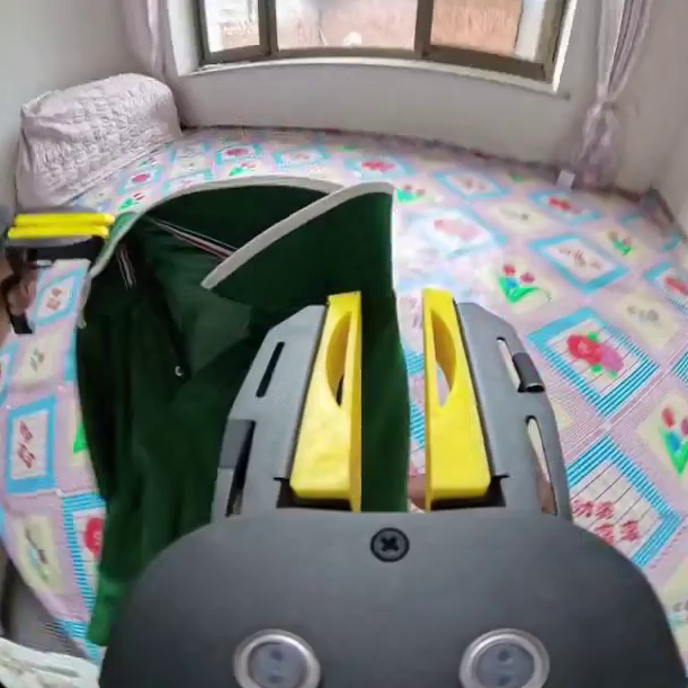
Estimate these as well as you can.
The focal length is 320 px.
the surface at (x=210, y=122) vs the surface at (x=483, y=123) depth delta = 0.6 metres
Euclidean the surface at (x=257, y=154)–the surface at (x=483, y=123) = 1.2 metres
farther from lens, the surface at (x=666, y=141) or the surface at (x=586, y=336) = the surface at (x=666, y=141)
